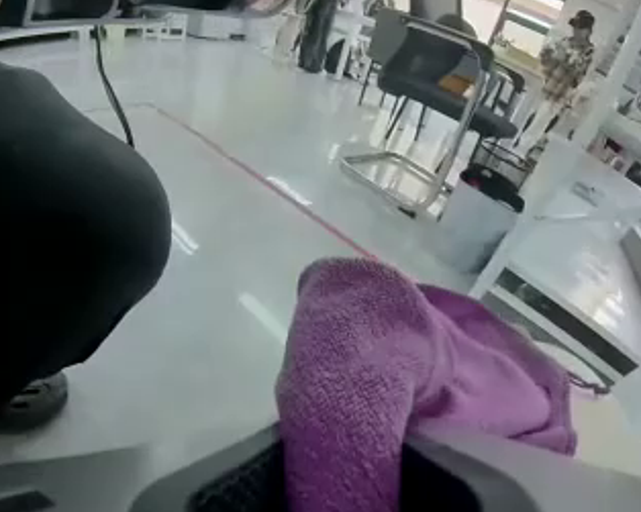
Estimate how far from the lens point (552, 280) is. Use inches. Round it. Close to 27in.
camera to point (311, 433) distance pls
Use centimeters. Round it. Depth: 8cm.
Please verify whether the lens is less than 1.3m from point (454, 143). Yes.
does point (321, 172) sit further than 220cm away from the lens No.
